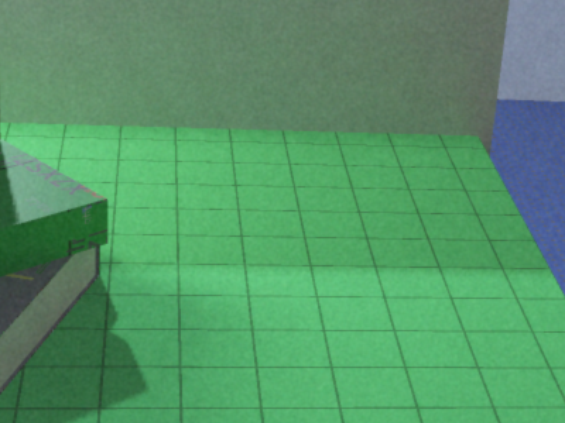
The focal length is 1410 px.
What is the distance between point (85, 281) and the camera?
0.847m

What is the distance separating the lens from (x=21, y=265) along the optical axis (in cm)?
79.0

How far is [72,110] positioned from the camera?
42.67 inches

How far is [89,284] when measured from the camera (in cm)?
85.1

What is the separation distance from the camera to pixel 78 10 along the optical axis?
1.051 metres

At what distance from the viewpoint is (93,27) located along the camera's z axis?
1.058 m

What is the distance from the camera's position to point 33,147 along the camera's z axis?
1.043m

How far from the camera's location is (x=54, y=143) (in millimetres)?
1053

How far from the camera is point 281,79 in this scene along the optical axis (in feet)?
3.561
